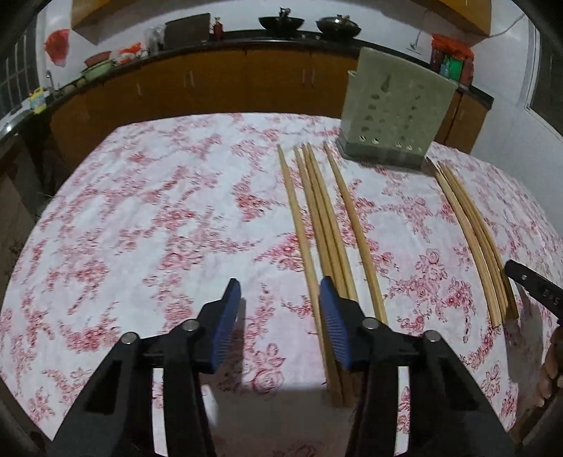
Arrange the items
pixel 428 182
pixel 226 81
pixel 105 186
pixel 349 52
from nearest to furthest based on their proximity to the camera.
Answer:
pixel 105 186
pixel 428 182
pixel 349 52
pixel 226 81

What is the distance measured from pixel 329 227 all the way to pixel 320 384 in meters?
0.119

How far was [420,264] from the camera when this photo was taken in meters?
0.157

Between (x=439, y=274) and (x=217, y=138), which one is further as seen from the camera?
(x=217, y=138)

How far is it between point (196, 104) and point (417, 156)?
1404 millimetres

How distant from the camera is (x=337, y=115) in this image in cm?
125.8

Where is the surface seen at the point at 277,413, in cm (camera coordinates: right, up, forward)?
(-0.2, -10.4, 8.8)

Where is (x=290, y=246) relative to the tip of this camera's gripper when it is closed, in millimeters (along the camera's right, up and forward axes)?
(8, 21, 34)

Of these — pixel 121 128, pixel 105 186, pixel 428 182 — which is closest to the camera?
pixel 105 186

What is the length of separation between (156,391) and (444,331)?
0.673ft

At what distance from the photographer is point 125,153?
253 millimetres

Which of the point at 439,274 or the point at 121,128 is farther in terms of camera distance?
the point at 121,128

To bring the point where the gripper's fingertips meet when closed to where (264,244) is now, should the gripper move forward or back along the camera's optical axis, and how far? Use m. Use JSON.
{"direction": "forward", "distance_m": 0.034}

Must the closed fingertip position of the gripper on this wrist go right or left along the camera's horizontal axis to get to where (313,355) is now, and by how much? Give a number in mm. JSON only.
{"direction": "right", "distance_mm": 20}

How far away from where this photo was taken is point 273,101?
1.197 meters

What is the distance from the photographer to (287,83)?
1103 mm

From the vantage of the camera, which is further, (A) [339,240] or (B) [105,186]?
(B) [105,186]

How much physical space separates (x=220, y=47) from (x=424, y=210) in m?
1.355

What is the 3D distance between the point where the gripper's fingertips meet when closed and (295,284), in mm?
17

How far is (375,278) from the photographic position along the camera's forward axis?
0.473 feet

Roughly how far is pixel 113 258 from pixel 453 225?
0.343 m

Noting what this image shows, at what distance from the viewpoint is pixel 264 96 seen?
46.13 inches

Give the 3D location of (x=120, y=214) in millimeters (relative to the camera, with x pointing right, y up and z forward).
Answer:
(-161, 13, 174)

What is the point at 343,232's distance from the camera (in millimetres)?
176

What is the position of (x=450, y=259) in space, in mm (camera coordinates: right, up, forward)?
(163, -30, 160)

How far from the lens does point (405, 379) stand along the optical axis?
9.8 cm

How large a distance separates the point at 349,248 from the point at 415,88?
0.637 ft
